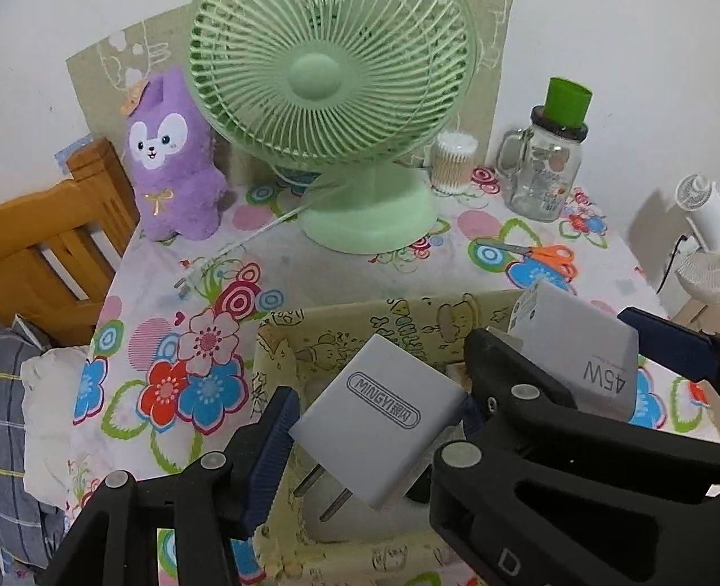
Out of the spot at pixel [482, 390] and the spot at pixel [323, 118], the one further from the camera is the spot at pixel [323, 118].
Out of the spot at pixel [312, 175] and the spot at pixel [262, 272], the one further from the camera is the spot at pixel [312, 175].
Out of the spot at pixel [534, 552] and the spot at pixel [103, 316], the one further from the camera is the spot at pixel [103, 316].
